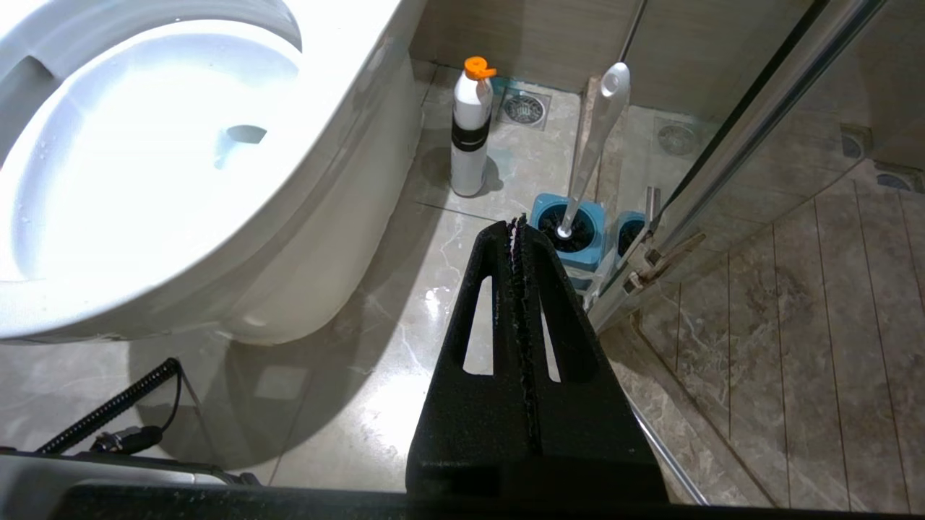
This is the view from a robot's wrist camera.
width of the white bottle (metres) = 0.055
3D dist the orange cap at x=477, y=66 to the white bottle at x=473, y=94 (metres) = 0.039
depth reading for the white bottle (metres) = 0.658
